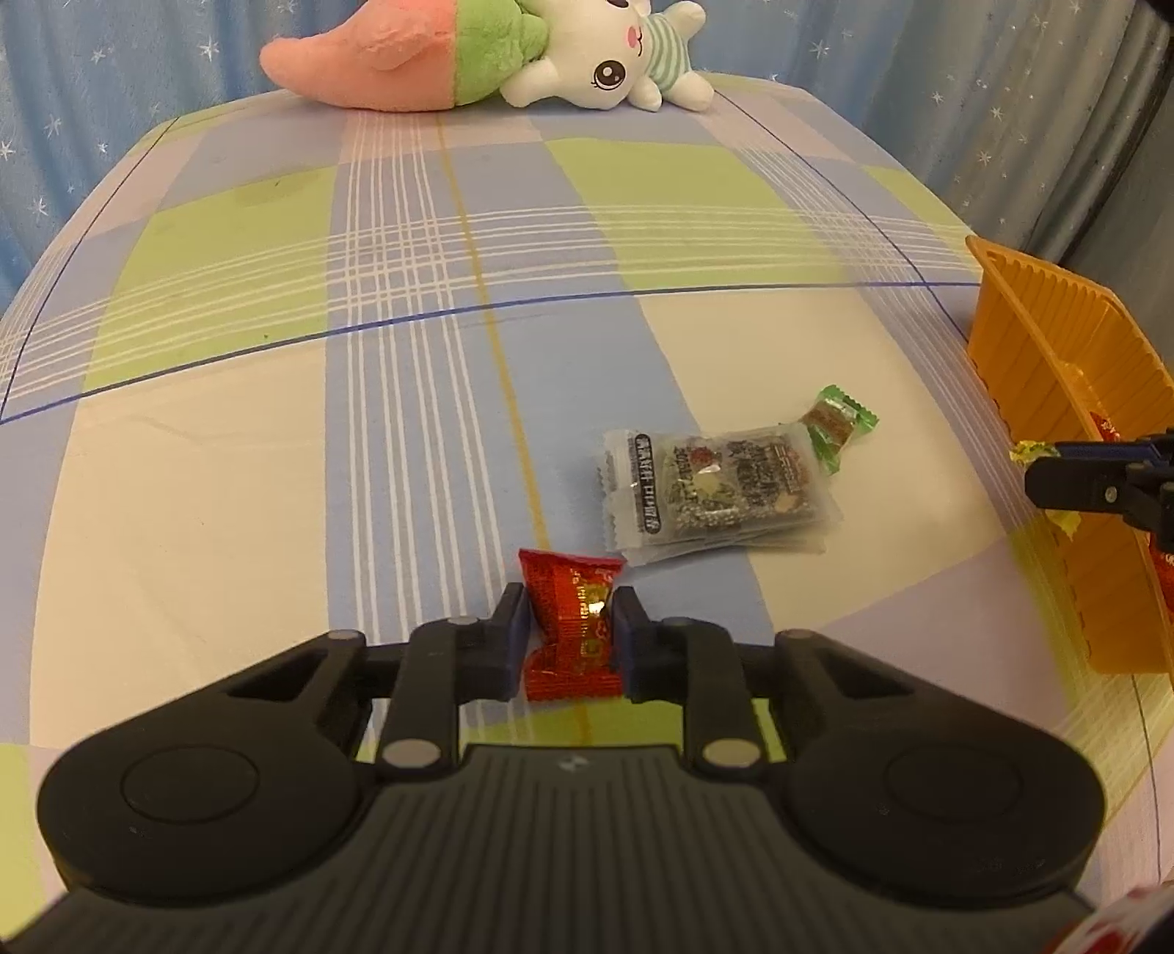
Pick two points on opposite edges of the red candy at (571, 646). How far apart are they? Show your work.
Actual size ≈ 4.2 cm
Opposite edges: (571, 555), (571, 700)
Size in pixels = 700 − 555 = 145 px
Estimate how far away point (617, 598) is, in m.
0.142
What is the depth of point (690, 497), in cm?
17.8
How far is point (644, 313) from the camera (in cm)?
25.3
